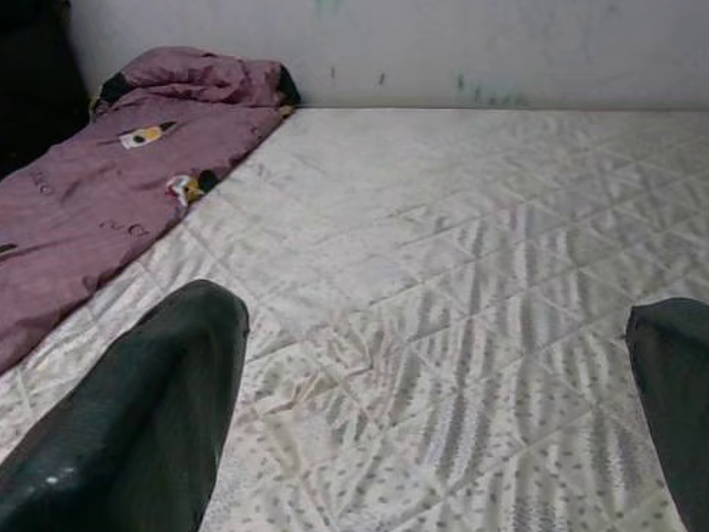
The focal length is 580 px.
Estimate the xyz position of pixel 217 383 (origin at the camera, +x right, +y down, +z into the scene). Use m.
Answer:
(-0.020, 0.018, 0.089)

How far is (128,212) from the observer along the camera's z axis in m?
0.979

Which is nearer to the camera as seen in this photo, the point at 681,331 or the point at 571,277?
the point at 681,331

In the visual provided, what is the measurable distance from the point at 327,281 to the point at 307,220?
7.26 inches

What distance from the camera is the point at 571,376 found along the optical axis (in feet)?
1.959

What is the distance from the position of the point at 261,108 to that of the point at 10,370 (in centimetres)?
79.1

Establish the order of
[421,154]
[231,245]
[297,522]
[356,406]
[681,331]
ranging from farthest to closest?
1. [421,154]
2. [231,245]
3. [356,406]
4. [297,522]
5. [681,331]

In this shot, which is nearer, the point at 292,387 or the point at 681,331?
the point at 681,331

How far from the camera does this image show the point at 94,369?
0.233 feet

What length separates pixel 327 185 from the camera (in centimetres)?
104.5

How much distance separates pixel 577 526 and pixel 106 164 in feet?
3.371

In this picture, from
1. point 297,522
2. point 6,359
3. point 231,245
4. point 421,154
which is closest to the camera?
point 297,522

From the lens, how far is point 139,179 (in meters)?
1.067

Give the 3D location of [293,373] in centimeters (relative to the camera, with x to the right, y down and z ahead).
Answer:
(-6.7, 12.0, 64.9)

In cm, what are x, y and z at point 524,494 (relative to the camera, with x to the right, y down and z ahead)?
(14.6, 19.7, 48.7)

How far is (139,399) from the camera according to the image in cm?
6.6

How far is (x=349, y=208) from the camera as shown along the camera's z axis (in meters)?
0.964

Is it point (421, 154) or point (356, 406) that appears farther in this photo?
point (421, 154)

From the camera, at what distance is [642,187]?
933 mm

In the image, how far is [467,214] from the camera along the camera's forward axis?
90.7cm

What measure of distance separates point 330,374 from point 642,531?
1.100ft

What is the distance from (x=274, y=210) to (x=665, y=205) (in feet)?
2.037
